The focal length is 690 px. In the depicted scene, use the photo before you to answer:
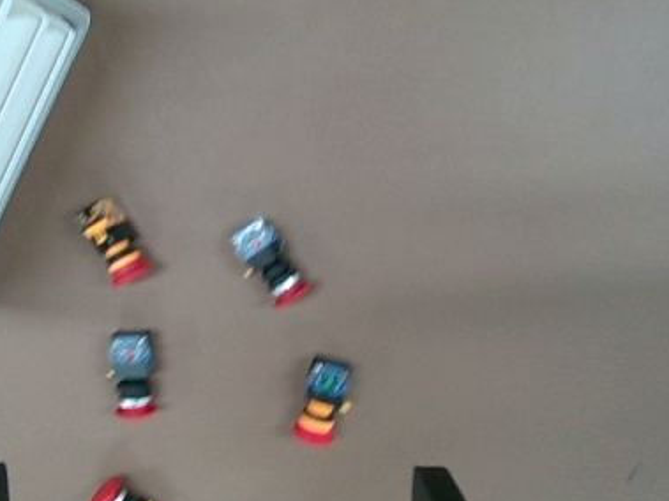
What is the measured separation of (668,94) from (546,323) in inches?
8.84

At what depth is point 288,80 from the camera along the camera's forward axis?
1.964 ft

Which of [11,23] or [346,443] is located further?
[346,443]

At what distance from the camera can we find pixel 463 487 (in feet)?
2.189

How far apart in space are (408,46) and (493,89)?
3.25 inches

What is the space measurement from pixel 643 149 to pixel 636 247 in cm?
8.7

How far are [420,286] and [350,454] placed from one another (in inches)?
6.82

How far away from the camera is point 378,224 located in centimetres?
62.3

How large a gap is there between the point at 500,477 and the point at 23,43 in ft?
1.858

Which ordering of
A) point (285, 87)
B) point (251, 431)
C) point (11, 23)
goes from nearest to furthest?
point (11, 23), point (285, 87), point (251, 431)

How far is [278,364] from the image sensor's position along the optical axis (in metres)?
0.636

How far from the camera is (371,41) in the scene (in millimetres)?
599

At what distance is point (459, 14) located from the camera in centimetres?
60.2

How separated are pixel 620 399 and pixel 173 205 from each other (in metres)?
0.448

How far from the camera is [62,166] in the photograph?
23.43 inches

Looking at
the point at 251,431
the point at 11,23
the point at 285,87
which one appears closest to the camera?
the point at 11,23

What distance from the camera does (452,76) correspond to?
0.609 meters

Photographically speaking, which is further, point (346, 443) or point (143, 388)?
point (346, 443)

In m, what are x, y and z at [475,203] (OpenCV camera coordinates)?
(0.123, -0.042, 0.627)

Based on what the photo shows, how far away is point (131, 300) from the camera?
617mm

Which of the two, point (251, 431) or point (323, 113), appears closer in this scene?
point (323, 113)

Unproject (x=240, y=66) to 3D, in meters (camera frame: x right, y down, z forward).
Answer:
(-0.083, -0.162, 0.594)

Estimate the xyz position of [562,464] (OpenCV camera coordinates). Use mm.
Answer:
(212, 202, 670)
